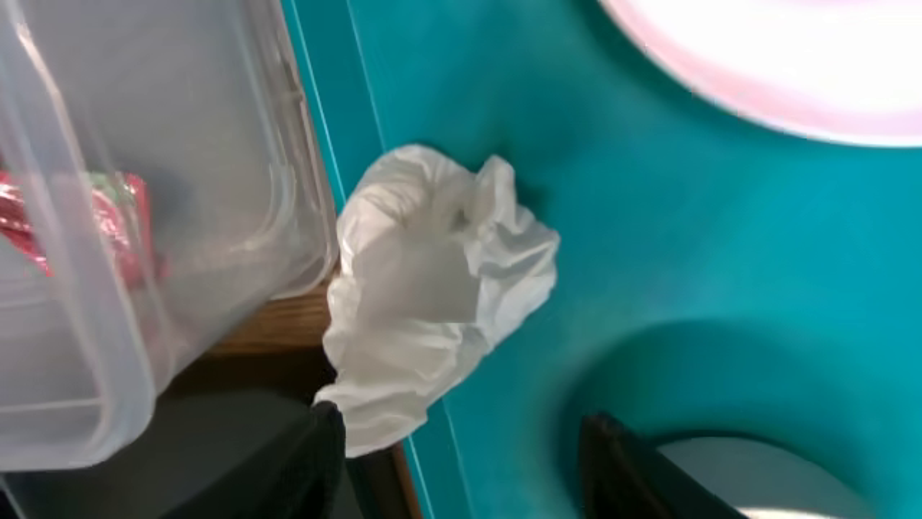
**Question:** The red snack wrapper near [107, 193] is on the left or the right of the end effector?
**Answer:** Left for the red snack wrapper near [107, 193].

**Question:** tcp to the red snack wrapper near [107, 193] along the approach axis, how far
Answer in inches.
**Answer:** The red snack wrapper near [107, 193] is 3.6 inches ahead.

